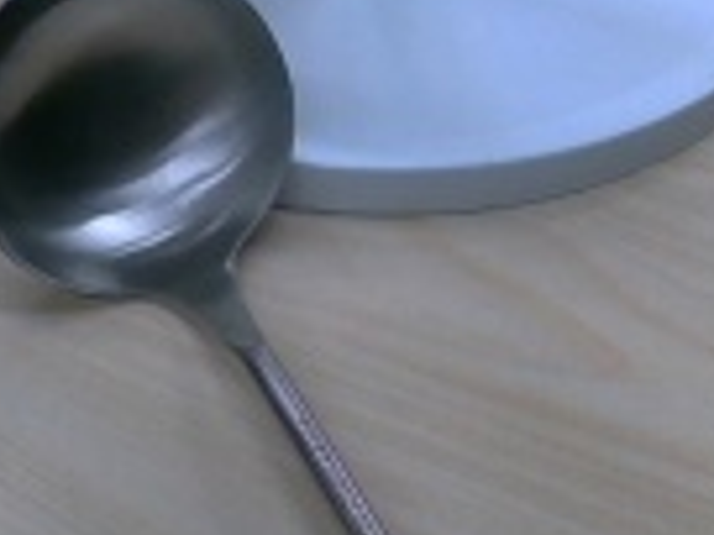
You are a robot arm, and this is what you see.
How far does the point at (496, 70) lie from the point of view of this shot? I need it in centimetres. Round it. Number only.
27

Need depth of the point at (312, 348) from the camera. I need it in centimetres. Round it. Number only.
23

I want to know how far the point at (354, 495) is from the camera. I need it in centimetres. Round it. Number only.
20

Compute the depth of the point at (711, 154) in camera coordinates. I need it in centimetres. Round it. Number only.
27

